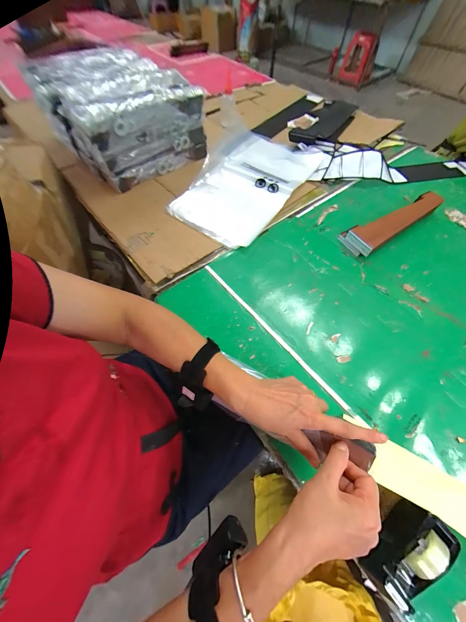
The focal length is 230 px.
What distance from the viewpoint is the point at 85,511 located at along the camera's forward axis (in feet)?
0.620

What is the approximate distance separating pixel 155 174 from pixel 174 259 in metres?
0.379

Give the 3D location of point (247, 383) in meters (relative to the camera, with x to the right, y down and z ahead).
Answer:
(0.021, 0.103, 0.321)

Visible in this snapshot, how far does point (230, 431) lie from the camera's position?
0.485 metres

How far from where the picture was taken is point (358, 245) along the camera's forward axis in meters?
0.588

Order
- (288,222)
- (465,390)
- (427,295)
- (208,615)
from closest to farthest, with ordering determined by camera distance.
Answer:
(208,615) → (465,390) → (427,295) → (288,222)

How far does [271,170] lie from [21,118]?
1.089 m

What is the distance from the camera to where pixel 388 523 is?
0.337 metres

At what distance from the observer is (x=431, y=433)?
1.292 feet

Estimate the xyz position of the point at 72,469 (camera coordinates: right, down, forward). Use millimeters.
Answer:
(-135, 133, 191)

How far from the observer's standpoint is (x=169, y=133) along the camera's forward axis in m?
0.708

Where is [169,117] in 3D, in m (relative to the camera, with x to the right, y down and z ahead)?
(-0.187, -0.565, 0.664)

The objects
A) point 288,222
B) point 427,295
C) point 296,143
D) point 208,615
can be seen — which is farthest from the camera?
point 296,143

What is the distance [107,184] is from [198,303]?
0.529 meters

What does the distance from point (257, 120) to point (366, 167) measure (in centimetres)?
59.3

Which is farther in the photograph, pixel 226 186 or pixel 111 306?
pixel 226 186

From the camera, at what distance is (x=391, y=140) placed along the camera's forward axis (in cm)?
86.0

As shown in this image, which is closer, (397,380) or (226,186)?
(397,380)

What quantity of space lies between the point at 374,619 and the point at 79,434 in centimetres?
66.8

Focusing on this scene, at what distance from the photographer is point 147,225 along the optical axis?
0.646m

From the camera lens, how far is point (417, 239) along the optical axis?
0.627 meters

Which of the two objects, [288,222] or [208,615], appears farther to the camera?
[288,222]

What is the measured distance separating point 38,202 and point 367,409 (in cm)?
83.1
